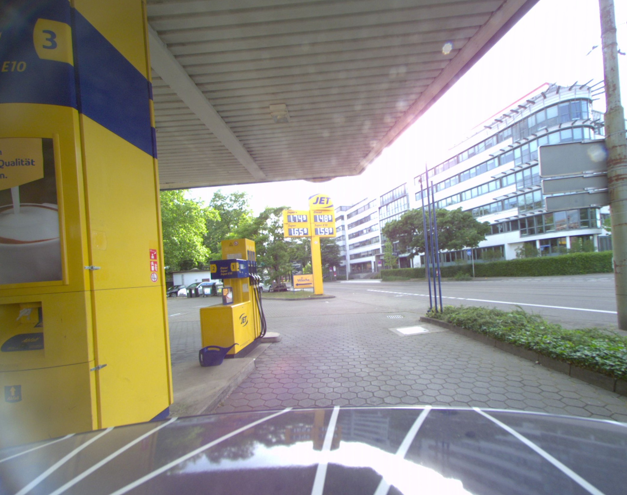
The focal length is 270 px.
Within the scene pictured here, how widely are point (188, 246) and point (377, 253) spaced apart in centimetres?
4052

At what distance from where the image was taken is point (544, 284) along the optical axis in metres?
17.9

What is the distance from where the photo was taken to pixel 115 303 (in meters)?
2.37

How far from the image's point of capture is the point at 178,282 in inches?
1462

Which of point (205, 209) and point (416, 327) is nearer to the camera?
point (416, 327)

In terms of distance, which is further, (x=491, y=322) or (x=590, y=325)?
(x=590, y=325)

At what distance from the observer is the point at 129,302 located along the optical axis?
2499 millimetres

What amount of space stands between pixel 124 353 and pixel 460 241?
104 feet

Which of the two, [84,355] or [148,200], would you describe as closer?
[84,355]

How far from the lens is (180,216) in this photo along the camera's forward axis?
45065mm

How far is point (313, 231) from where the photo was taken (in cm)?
2109

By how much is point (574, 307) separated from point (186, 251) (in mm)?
39059

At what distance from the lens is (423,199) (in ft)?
27.1

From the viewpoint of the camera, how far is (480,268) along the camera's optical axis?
98.8 feet

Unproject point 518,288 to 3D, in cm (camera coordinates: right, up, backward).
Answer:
(1356, -269, -1648)

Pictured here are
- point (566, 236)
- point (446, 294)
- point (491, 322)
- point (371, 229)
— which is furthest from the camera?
point (371, 229)

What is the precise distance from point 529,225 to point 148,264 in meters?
46.9

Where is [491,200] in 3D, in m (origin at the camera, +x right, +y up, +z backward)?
(25.64, 6.68, -37.33)

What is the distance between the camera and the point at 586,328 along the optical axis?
632cm

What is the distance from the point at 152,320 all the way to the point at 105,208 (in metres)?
1.08

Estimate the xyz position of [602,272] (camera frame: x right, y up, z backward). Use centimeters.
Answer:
(2528, -210, -2126)

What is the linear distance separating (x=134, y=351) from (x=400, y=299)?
1603 cm

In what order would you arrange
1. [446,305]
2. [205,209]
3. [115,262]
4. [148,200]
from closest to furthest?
[115,262] < [148,200] < [446,305] < [205,209]
